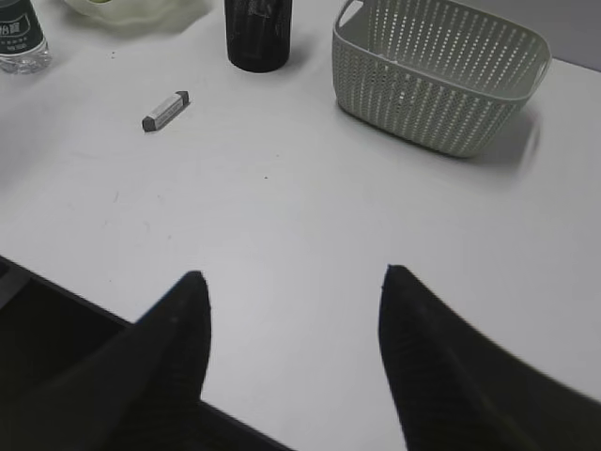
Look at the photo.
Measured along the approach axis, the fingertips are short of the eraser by 16 inches.
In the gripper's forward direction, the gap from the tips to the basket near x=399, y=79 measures 14 inches.
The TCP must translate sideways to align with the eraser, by 5 inches left.
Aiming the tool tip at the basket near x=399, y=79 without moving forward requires 4 inches right and 0 inches up.
